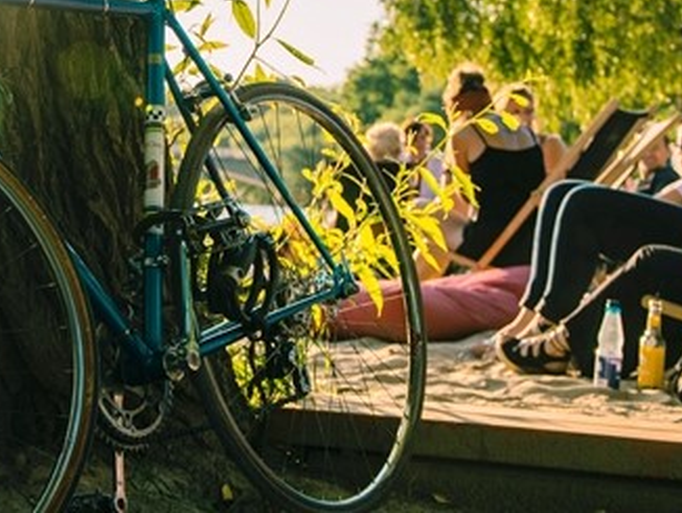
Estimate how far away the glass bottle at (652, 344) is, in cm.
629.3
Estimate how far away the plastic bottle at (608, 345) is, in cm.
622.9
